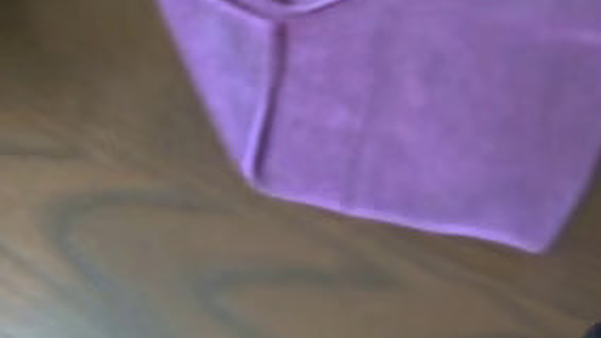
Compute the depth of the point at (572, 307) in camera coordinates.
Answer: 38.0cm
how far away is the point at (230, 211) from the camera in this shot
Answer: 40.1cm
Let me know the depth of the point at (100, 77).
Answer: 42.8cm
